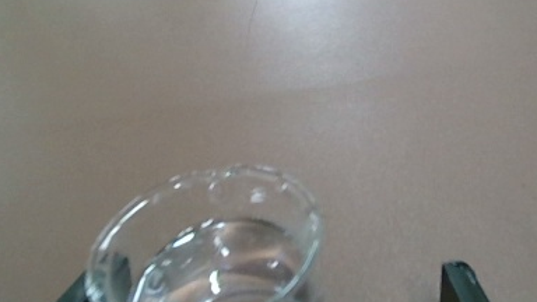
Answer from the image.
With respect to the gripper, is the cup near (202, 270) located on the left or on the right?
Left
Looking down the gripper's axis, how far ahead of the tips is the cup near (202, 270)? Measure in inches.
Approx. 0.2 in
